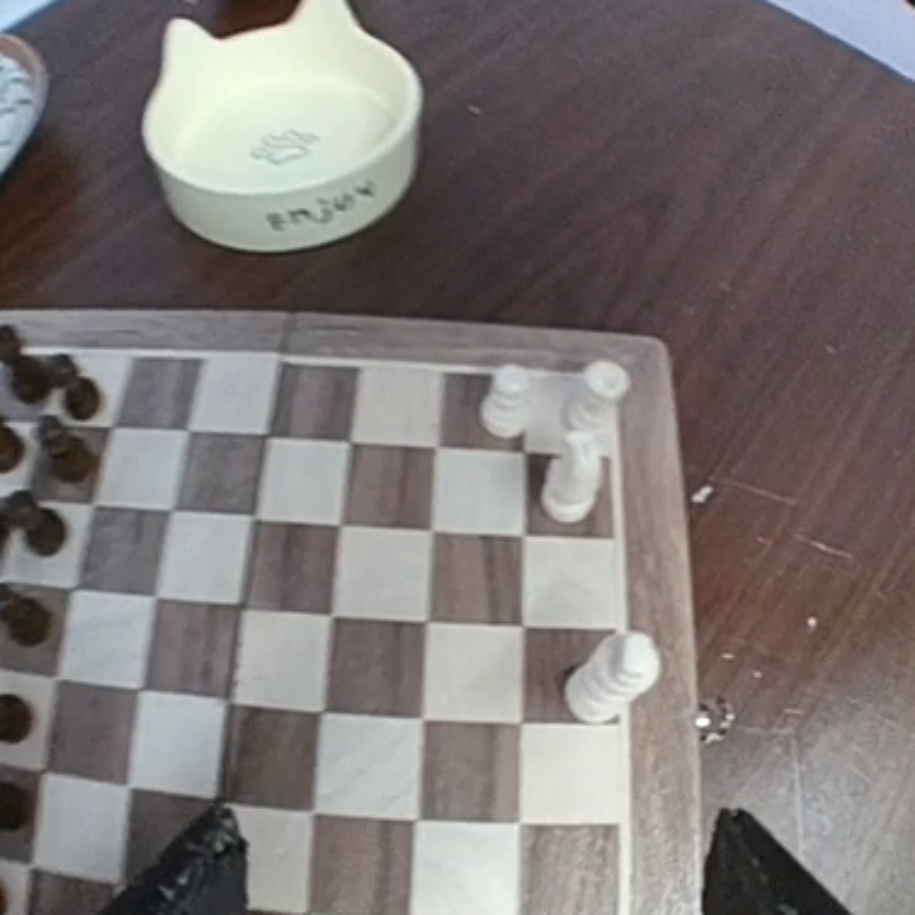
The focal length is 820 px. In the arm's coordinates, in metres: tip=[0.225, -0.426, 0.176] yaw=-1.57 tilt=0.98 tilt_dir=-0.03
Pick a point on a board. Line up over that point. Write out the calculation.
Board: at (319, 600)
Spot straight below the gripper: (452, 871)
Offset right in the picture ≈ -0.043 m
Offset up in the picture ≈ 0.082 m
Picture right, in the arm's axes = (cos(yaw), sin(yaw)) = (cos(-1.57), sin(-1.57)) = (0.001, -1.000)
Picture up, in the arm's axes = (-sin(yaw), cos(yaw)) = (1.000, 0.001)
Move = offset right · picture right + offset up · picture up = -0.043 · (0.001, -1.000) + 0.082 · (1.000, 0.001) = (0.082, 0.043) m
Goal = tip + move = (0.225, -0.426) + (0.082, 0.043) = (0.307, -0.383) m
Distance to move = √(0.082² + 0.043²) = 0.093 m
Lined up to begin with (within 0.02 m)? 0.093 ≥ 0.02, so no
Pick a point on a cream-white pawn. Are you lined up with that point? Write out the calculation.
Cream-white pawn: at (622, 668)
Spot straight below the gripper: (452, 871)
Offset right in the picture ≈ 0.040 m
Offset up in the picture ≈ 0.048 m
Picture right, in the arm's axes = (cos(yaw), sin(yaw)) = (cos(-1.57), sin(-1.57)) = (0.001, -1.000)
Picture up, in the arm's axes = (-sin(yaw), cos(yaw)) = (1.000, 0.001)
Move = offset right · picture right + offset up · picture up = 0.040 · (0.001, -1.000) + 0.048 · (1.000, 0.001) = (0.048, -0.040) m
Goal = tip + move = (0.225, -0.426) + (0.048, -0.040) = (0.273, -0.466) m
Distance to move = √(0.048² + (-0.040)²) = 0.062 m
Lined up (within 0.02 m)? 0.062 ≥ 0.02, so no
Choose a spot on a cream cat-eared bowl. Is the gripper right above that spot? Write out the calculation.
Cream cat-eared bowl: at (282, 129)
Spot straight below the gripper: (452, 871)
Offset right in the picture ≈ -0.090 m
Offset up in the picture ≈ 0.320 m
Picture right, in the arm's axes = (cos(yaw), sin(yaw)) = (cos(-1.57), sin(-1.57)) = (0.001, -1.000)
Picture up, in the arm's axes = (-sin(yaw), cos(yaw)) = (1.000, 0.001)
Move = offset right · picture right + offset up · picture up = -0.090 · (0.001, -1.000) + 0.320 · (1.000, 0.001) = (0.320, 0.090) m
Goal = tip + move = (0.225, -0.426) + (0.320, 0.090) = (0.545, -0.336) m
Distance to move = √(0.320² + 0.090²) = 0.332 m
Lined up (within 0.02 m)? 0.332 ≥ 0.02, so no
